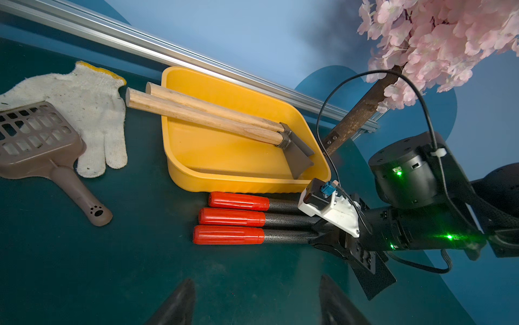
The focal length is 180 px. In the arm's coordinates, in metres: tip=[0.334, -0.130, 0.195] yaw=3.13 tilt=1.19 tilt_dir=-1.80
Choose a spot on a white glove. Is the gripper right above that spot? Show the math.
White glove: pixel (89, 107)
Where the gripper would land: (186, 309)
Offset right in the image: about -0.205 m
Offset up in the image: about 0.237 m
Image right, in the arm's axes = (cos(yaw), sin(yaw)) = (cos(3.13), sin(3.13)) = (-1.000, 0.012)
Image up, in the arm's axes = (-sin(yaw), cos(yaw)) = (-0.012, -1.000)
Move = offset right * image right + offset up * image up = -0.205 * (-1.000, 0.012) + 0.237 * (-0.012, -1.000) = (0.202, -0.239) m
Target = tip + move = (0.334, -0.130) + (0.202, -0.239) = (0.536, -0.369) m
Length of the move = sqrt(0.202^2 + (-0.239)^2) = 0.313 m
Lined up (within 0.02 m)? 0.313 >= 0.02, so no
